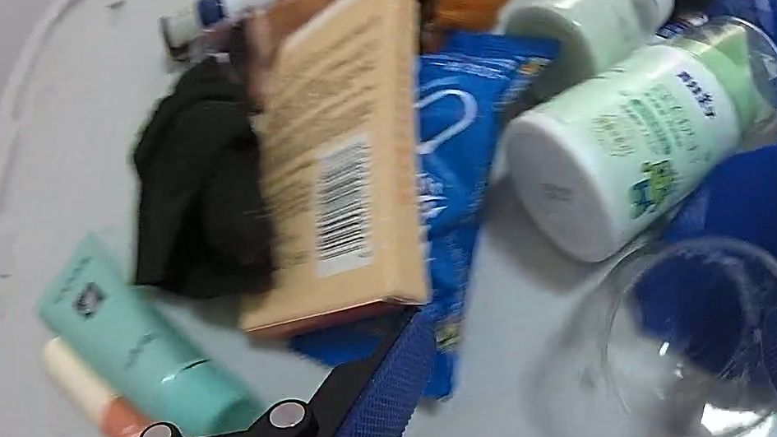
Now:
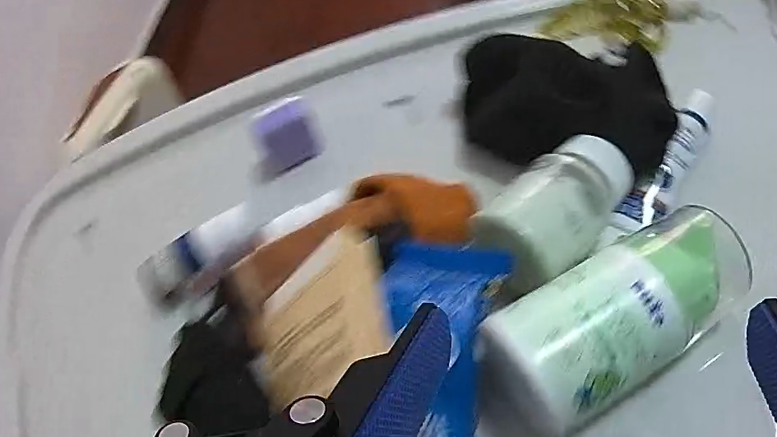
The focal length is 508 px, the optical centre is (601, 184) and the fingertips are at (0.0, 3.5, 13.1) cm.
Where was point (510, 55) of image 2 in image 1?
out of view
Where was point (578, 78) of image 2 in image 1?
out of view
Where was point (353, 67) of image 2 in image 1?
out of view
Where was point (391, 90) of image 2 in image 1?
out of view
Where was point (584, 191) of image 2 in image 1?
[634, 2]
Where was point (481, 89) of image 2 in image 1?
out of view
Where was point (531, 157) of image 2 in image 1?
out of view
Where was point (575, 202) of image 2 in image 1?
[626, 9]
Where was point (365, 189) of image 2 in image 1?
out of view
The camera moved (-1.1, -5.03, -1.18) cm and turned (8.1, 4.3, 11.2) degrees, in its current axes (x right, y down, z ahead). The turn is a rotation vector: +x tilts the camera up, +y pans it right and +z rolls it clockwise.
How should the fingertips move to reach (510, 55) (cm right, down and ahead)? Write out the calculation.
Match in image 1: out of view, so can't triangulate
Depth ~ 23.9 cm
Right of the camera ~ -4.4 cm
Down from the camera ~ -6.3 cm
Offset = (right, down, depth) - fingertips = (-4.4, -6.3, 23.9) - (0.0, 3.5, 13.1) = (-4.4, -9.8, 10.8) cm
Between the fingers? no
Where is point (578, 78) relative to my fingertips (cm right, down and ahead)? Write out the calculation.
Match in image 1: out of view, so can't triangulate
Depth ~ 22.9 cm
Right of the camera = (x - centre x) * depth / focal length = (578 - 601) * 22.9 / 508 = -1.0 cm
Down from the camera = (y - centre y) * depth / focal length = (78 - 184) * 22.9 / 508 = -4.8 cm
Offset = (right, down, depth) - fingertips = (-1.0, -4.8, 22.9) - (0.0, 3.5, 13.1) = (-1.0, -8.3, 9.8) cm
Between the fingers? no
